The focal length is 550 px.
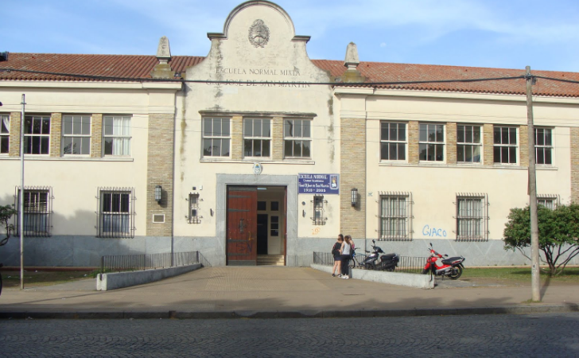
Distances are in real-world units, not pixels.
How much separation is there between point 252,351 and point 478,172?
61.4ft

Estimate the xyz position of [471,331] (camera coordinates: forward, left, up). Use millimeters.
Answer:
(10094, -3348, -2806)

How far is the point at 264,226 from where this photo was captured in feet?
92.2

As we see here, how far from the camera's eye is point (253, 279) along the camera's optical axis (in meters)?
18.3

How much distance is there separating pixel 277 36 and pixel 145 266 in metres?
11.2

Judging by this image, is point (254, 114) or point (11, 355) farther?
point (254, 114)

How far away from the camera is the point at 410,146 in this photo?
79.7 ft

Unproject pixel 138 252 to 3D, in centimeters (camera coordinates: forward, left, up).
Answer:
(2275, 626, -305)

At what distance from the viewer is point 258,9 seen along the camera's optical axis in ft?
77.6

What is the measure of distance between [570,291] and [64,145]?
775 inches

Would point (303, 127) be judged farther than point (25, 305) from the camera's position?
Yes

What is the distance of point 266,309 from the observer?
1216cm

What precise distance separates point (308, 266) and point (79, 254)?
9563mm

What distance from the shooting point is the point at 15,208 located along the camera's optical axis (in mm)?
22797

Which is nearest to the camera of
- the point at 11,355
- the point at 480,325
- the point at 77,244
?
the point at 11,355

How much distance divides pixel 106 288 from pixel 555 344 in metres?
11.1

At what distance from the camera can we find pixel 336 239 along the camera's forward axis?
23.4 meters

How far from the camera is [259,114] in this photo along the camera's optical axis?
925 inches

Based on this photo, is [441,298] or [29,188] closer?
[441,298]

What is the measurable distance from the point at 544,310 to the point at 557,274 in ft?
26.0

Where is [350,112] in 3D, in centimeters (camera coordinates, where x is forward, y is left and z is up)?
(2373, -264, 288)

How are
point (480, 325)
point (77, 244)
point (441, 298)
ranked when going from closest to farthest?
point (480, 325)
point (441, 298)
point (77, 244)

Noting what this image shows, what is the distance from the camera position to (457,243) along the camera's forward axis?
24.1 meters
